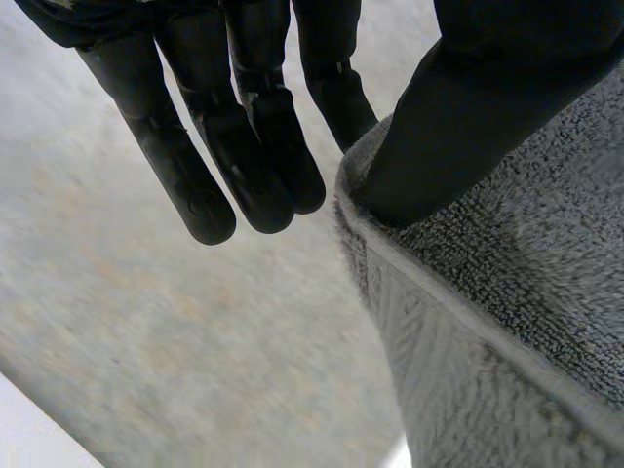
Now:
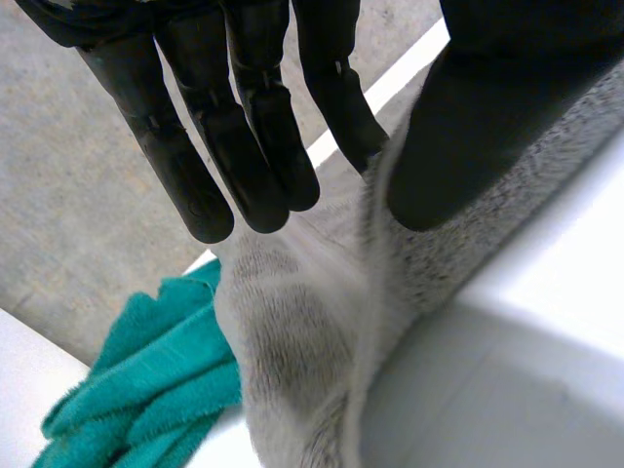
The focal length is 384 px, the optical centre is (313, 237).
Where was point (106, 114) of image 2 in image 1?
[285, 366]
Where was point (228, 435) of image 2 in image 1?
out of view
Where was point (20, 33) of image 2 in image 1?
[227, 316]
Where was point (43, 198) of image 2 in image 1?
[240, 447]
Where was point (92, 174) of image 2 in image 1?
[276, 420]
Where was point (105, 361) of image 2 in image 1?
out of view
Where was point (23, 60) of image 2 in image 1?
[228, 336]
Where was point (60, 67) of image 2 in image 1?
[252, 335]
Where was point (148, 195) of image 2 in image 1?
[321, 432]
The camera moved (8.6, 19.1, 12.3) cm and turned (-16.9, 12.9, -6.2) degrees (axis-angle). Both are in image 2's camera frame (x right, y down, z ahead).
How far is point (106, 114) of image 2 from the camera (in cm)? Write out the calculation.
Match in image 1: (285, 366)
Lens distortion: small
With the camera's turn undone = (285, 366) rotated by (16.9, -12.9, 6.2) degrees = (191, 243)
Disparity in y = 243 - 114 = 129 px
Pixels from centre = 243 - 237 = 6 px
Depth = (focal length × move down - pixels from centre × move ahead) / disparity = (384 × 19.1 - 6 × 12.3) / 129 = (7334.4 - 73.8) / 129 = 7260.6 / 129 = 56.3 cm
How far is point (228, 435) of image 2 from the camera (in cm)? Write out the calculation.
Match in image 1: out of view, so can't triangulate
Estimated depth ≈ 20.5 cm
